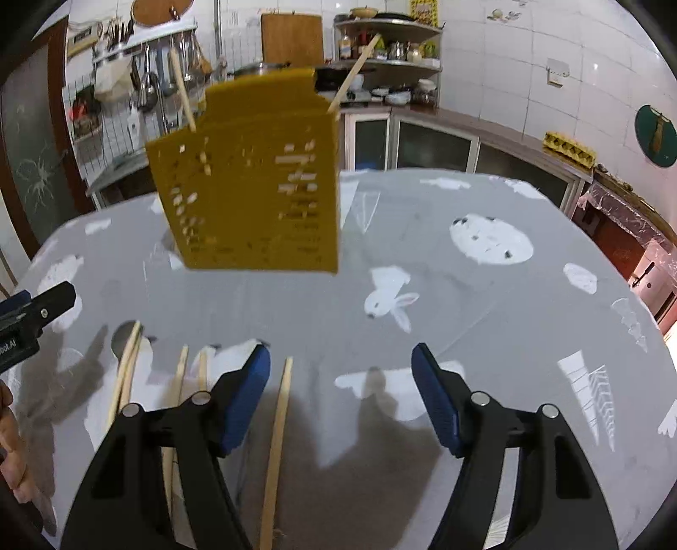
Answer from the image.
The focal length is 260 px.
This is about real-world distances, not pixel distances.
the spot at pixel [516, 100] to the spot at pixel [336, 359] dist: 179.0 centimeters.
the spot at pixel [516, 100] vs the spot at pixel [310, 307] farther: The spot at pixel [516, 100].
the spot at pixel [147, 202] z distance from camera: 33.9 centimeters.
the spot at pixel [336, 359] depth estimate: 15.9 centimeters.
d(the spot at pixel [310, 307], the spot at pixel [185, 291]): 11.8 centimeters.
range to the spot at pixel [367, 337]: 17.1 centimeters.
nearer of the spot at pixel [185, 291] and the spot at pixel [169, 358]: The spot at pixel [169, 358].
